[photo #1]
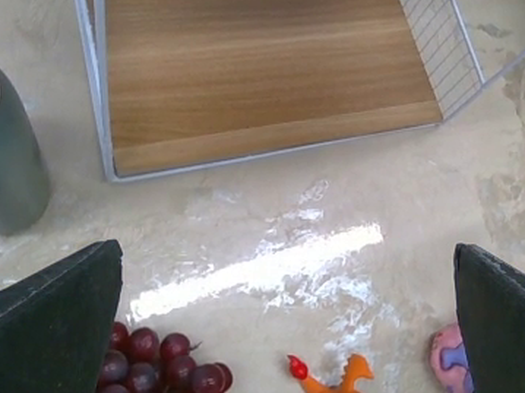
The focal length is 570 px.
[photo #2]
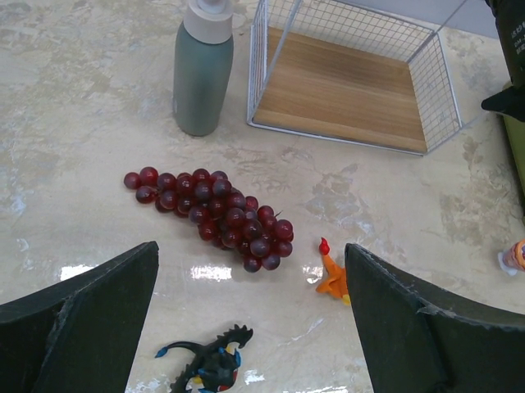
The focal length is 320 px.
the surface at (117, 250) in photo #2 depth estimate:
344 millimeters
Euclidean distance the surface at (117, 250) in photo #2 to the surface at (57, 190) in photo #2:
96 millimeters
